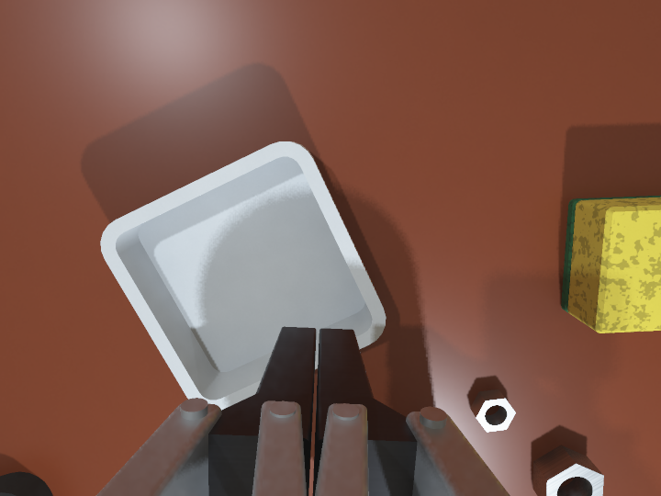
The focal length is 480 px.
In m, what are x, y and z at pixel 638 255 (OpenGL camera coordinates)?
(0.141, -0.004, -0.222)

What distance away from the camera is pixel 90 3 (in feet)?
0.729

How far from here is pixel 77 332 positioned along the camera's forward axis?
256mm

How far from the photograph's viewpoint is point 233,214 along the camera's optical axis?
9.55 inches

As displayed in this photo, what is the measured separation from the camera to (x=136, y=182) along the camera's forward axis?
0.240m

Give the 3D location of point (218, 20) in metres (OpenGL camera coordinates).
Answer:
(-0.053, 0.106, -0.226)

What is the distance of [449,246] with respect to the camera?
0.254m

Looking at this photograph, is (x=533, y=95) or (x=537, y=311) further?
(x=537, y=311)

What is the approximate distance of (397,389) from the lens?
0.887 ft

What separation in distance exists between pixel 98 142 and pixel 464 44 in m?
0.184

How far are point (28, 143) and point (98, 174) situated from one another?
36 mm

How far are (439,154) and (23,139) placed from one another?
8.03 inches

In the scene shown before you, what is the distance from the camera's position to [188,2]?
0.734 ft

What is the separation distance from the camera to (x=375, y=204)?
247 millimetres

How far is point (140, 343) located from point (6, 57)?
0.152 metres

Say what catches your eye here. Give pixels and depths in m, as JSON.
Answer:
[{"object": "tray", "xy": [241, 270], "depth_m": 0.249}, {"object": "nut", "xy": [497, 418], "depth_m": 0.271}]

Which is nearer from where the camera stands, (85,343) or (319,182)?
(319,182)

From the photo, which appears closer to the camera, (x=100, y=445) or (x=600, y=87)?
(x=600, y=87)
